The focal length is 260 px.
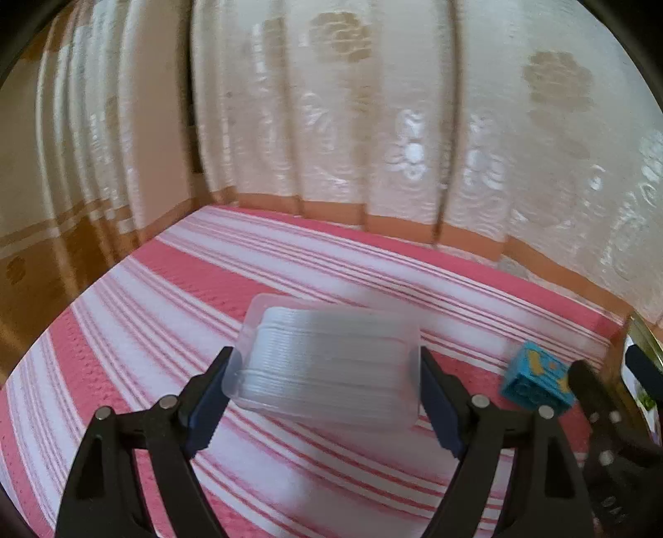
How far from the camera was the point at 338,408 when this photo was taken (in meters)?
0.089

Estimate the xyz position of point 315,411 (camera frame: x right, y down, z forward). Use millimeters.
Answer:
(-3, 49, 88)

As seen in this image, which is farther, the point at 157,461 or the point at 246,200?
the point at 246,200

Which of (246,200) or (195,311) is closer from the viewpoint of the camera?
(195,311)

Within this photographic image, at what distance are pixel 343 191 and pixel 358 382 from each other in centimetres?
27.4

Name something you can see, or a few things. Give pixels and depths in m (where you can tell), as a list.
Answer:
- pink-and-white striped cloth (207, 290): 0.241 m
- clear plastic box (332, 364)
- patterned curtain (373, 124): 0.236 m

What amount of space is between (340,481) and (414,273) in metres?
0.216

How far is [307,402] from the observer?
0.091m

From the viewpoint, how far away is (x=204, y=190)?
414mm

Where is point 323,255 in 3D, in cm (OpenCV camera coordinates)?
(0.0, -3.2, 28.9)

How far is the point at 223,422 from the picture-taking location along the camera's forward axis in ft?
0.461

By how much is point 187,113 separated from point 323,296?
1.294 feet

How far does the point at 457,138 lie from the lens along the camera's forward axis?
0.661 feet

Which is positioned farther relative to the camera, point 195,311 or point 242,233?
point 242,233

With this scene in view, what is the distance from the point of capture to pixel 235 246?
0.999 feet

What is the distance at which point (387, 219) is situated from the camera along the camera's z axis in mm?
308

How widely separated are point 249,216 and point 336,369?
32.9cm

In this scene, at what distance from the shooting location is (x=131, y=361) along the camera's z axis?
6.59 inches
